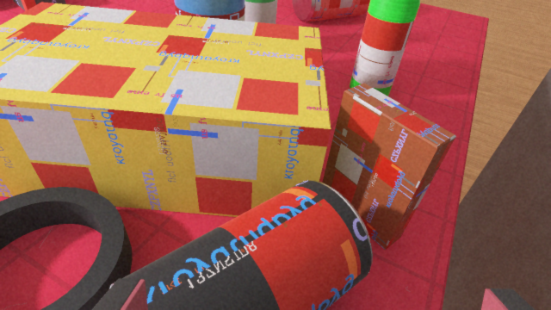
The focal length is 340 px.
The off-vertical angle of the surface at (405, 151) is 0°.
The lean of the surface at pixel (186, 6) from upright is 0°.
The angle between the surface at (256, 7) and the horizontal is 90°.
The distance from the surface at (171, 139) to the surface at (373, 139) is 0.121 m.
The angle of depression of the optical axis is 41°.
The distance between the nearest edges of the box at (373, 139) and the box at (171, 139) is 0.009 m.
